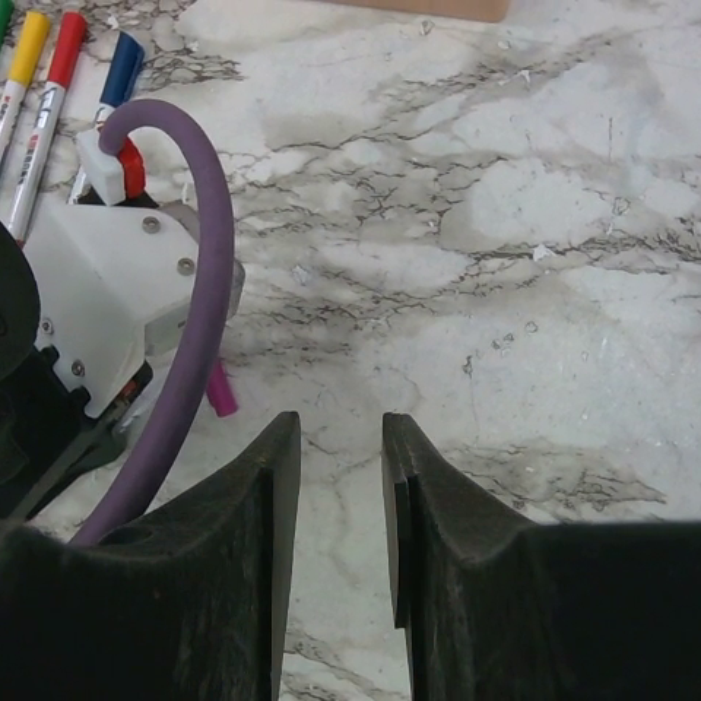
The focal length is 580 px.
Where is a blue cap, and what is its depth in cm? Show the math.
Position in the image: (129, 54)
Edges: (112, 106), (134, 40)
Size in the image = sqrt((134 - 112)^2 + (106 - 40)^2) = 70 px
Physical size ≈ 3.9 cm
Distance from the camera = focal length * physical size / size in the image = 580 * 3.9 / 70 = 32.3 cm
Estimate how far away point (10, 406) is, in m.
0.19
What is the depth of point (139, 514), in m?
0.11
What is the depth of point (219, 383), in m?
0.30
